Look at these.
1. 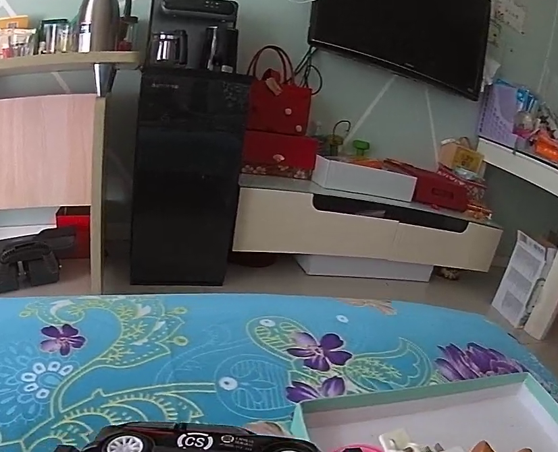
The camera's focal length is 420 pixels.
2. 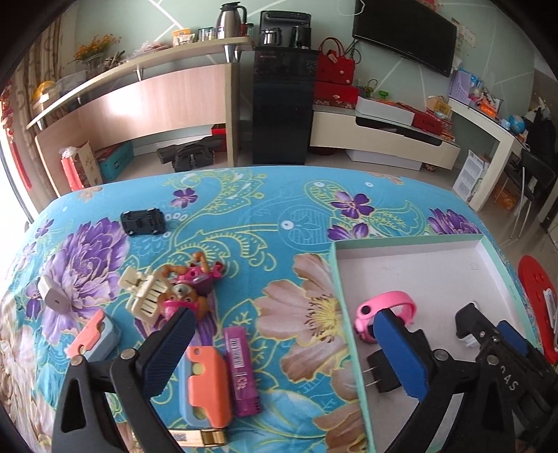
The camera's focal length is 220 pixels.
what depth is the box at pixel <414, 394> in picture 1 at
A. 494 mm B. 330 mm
B

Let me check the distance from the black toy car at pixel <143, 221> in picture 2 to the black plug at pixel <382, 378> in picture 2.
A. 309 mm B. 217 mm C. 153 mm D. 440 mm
A

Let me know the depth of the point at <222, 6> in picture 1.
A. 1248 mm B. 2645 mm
A

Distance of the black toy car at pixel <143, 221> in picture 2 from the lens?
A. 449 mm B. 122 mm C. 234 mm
C

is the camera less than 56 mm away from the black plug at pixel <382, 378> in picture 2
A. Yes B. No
B

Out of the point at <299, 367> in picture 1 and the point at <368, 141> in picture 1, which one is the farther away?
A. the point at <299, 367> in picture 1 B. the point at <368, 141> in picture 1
B

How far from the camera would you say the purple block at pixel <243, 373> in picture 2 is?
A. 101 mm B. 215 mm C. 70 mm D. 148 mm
D

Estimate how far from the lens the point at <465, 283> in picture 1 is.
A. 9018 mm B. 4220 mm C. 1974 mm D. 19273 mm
C

